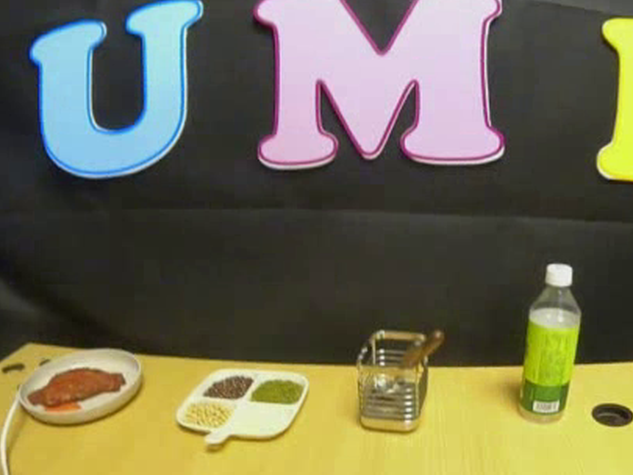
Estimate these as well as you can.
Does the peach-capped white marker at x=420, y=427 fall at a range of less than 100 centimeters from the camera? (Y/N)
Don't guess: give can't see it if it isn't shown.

can't see it

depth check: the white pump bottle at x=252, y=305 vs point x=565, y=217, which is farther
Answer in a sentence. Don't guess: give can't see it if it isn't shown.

can't see it

